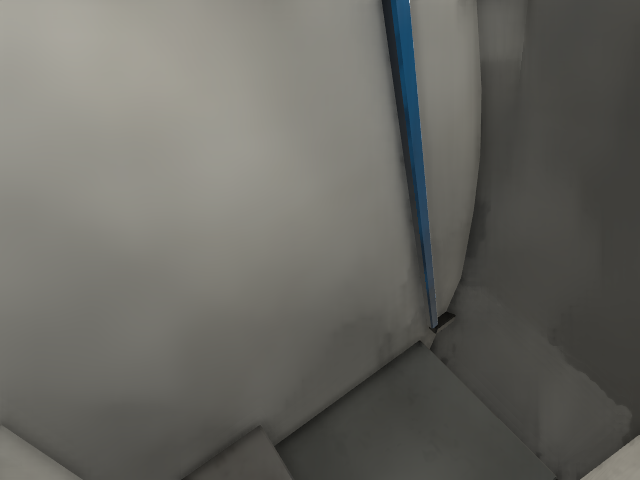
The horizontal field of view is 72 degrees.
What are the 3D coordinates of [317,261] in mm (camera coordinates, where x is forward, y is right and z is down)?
(549, -3, 27)

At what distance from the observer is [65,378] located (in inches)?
16.24

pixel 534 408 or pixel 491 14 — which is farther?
pixel 534 408

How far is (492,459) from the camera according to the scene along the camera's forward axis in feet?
2.672

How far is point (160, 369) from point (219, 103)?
12.23 inches

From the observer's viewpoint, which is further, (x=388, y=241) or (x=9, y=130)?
(x=388, y=241)

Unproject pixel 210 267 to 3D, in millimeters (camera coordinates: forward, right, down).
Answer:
(440, -110, 28)

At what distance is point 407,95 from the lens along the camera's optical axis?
43.9 cm

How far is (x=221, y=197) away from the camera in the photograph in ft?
1.293

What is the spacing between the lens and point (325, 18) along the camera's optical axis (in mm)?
348

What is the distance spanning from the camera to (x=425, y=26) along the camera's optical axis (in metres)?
0.418

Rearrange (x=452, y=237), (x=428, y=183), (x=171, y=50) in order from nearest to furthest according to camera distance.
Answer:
1. (x=171, y=50)
2. (x=428, y=183)
3. (x=452, y=237)

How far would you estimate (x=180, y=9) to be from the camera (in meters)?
0.281

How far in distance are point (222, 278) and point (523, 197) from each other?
454 millimetres

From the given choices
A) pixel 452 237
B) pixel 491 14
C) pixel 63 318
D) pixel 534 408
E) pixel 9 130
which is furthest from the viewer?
pixel 534 408

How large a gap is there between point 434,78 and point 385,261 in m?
0.280

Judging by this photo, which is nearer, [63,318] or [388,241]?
[63,318]

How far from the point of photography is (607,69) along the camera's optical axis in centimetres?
41.2

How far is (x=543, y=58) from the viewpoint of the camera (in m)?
0.462

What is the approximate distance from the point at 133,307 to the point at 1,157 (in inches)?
7.17

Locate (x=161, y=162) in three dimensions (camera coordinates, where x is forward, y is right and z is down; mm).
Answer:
(337, -122, -60)

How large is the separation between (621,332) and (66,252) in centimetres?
71.2

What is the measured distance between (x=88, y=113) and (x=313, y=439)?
747 millimetres
